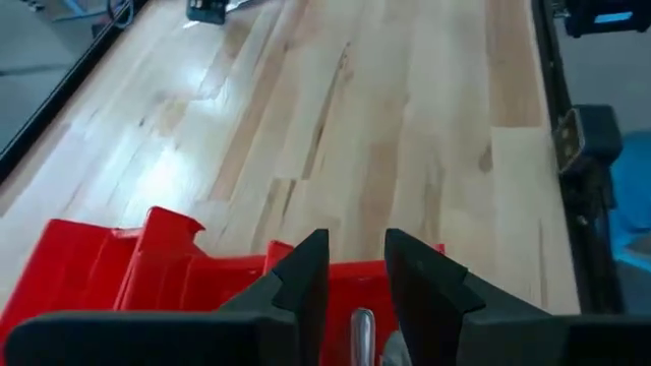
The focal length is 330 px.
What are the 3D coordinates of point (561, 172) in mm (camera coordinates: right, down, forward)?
(199, -12, 277)

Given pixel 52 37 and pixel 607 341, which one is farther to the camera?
pixel 52 37

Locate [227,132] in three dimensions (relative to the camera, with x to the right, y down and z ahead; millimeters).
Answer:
(-132, -70, 431)

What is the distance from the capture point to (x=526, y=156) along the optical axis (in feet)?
1.02

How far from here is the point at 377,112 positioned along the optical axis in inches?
15.16

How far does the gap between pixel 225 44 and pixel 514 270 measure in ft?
1.73

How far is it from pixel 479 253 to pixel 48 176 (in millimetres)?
580

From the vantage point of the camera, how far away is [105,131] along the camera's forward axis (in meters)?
0.50

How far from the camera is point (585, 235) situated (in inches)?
10.25

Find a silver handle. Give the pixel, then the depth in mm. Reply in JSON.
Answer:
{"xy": [361, 327], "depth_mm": 255}

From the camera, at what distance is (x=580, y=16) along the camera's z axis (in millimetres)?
560

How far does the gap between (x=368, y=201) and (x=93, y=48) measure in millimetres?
650

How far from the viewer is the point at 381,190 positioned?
1.082 feet

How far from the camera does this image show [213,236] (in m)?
0.35

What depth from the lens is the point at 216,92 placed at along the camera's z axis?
19.03 inches

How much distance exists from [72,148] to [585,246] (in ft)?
2.13

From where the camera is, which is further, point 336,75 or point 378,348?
point 336,75

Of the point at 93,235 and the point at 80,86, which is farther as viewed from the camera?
the point at 80,86
